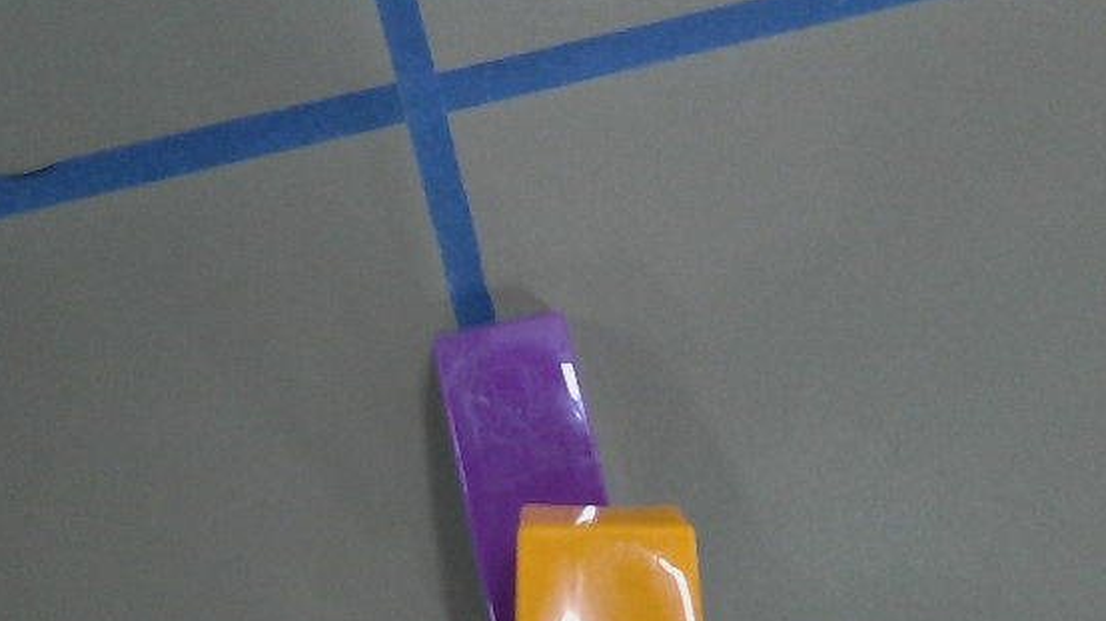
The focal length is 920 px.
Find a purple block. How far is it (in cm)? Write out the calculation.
Location: (510, 384)
Edge pixels: (467, 512), (604, 483)
Span in the image = sqrt((604 - 467)**2 + (512 - 483)**2) = 140 px
Physical span ~ 3.0 cm
Distance from the camera = focal length * physical span / span in the image = 920 * 3.0 / 140 = 19.7 cm
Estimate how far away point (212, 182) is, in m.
0.23
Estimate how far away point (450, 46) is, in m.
0.23
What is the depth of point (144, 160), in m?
0.23
